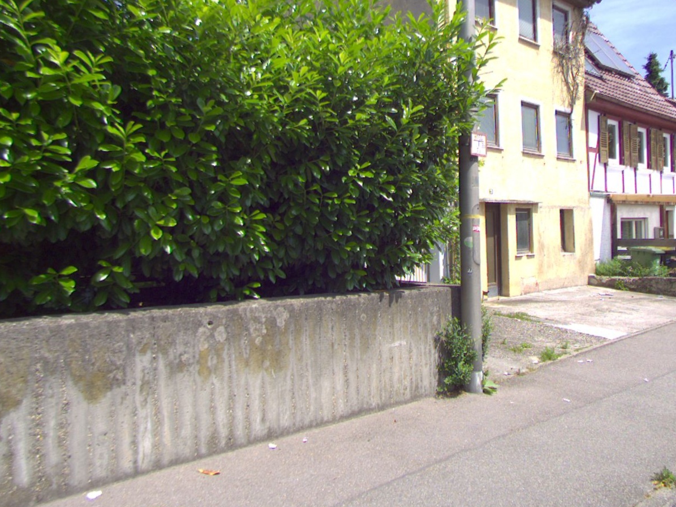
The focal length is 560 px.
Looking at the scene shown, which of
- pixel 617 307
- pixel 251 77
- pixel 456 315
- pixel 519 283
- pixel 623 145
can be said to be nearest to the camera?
pixel 251 77

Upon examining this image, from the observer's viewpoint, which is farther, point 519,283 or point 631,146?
point 631,146

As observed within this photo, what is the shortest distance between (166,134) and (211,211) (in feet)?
1.64

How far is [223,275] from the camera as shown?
3.63m

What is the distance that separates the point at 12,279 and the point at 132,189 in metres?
0.78

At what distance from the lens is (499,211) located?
12.0 m

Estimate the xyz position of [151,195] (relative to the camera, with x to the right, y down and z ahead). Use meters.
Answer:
(-1.05, -0.32, 3.13)

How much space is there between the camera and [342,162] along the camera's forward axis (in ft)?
12.9

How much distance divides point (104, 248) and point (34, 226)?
0.43 metres

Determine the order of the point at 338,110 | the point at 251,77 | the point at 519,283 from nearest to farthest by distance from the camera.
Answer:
the point at 251,77 → the point at 338,110 → the point at 519,283

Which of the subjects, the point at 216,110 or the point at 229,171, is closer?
the point at 216,110

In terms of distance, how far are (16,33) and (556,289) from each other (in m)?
12.4

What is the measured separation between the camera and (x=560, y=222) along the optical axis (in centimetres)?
1321

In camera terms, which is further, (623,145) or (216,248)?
(623,145)

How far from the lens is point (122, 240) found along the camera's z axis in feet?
10.6

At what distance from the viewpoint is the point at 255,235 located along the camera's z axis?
3.48 meters

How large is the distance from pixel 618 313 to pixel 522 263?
277 cm

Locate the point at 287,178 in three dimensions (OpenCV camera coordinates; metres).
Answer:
(-0.34, -0.48, 3.72)

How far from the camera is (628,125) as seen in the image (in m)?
15.8

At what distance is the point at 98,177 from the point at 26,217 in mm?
557

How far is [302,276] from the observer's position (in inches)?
173

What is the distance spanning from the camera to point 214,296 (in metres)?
3.83

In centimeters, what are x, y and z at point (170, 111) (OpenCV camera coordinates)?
(-92, -75, 305)
